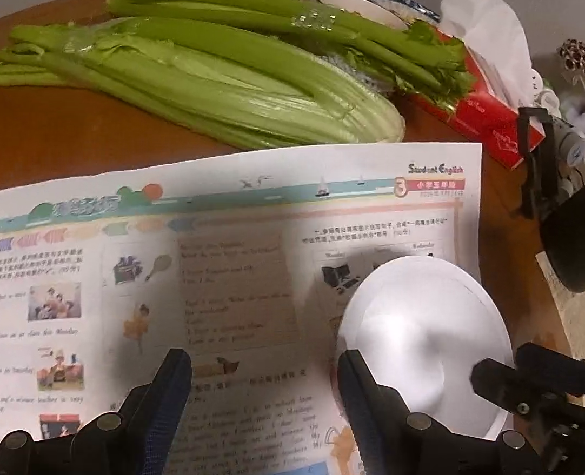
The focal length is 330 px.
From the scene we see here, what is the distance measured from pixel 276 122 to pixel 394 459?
18.9cm

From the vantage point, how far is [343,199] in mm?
219

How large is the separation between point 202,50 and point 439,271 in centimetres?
21.2

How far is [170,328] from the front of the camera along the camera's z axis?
0.160 m

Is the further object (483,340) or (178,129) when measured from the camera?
(178,129)

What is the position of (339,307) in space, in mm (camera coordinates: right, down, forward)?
(28, 41, 193)

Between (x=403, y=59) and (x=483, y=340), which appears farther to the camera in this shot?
(x=403, y=59)

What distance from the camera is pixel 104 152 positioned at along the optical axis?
206 millimetres

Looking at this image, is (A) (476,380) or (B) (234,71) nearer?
(A) (476,380)

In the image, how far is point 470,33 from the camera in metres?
0.269

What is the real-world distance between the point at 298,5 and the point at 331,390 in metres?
0.297

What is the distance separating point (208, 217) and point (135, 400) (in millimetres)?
131

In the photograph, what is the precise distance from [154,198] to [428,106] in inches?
11.65

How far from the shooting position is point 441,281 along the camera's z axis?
16.3 cm

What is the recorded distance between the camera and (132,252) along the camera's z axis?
174 millimetres

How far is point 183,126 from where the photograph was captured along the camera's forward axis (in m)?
0.233

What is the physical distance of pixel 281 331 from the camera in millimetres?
176

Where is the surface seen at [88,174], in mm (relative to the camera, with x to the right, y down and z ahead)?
(-136, -46, 193)

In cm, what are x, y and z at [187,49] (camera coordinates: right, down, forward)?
(-7.4, -14.1, 21.1)

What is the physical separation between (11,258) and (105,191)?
0.076 metres

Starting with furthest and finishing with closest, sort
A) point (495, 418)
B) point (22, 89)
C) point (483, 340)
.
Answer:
point (22, 89) > point (483, 340) > point (495, 418)

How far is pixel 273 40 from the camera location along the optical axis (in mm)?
197

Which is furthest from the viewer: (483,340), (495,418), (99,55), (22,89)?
(22,89)
